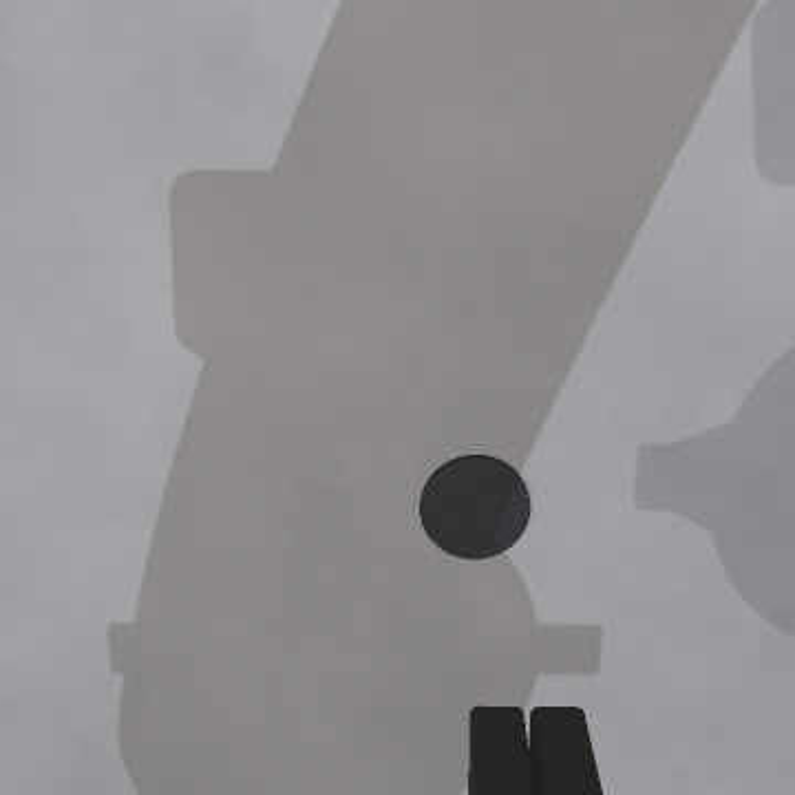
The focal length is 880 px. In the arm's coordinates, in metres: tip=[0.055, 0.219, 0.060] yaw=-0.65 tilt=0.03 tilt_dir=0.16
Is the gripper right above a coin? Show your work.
Coin: pixel (475, 506)
Where the gripper would land: (482, 475)
Gap right in the picture ≈ -0.002 m
Gap up in the picture ≈ -0.008 m
Picture right, in the arm's axes = (cos(yaw), sin(yaw)) = (cos(-0.65), sin(-0.65)) = (0.796, -0.605)
Picture up, in the arm's axes = (-sin(yaw), cos(yaw)) = (0.605, 0.796)
Move = gap right · picture right + gap up · picture up = -0.002 · (0.796, -0.605) + (-0.008) · (0.605, 0.796) = (-0.006, -0.005) m
New position = tip + move = (0.055, 0.219) + (-0.006, -0.005) = (0.049, 0.214) m
Distance to move = √((-0.006)² + (-0.005)²) = 0.008 m
Lined up (within 0.02 m)? 0.008 < 0.02, so yes
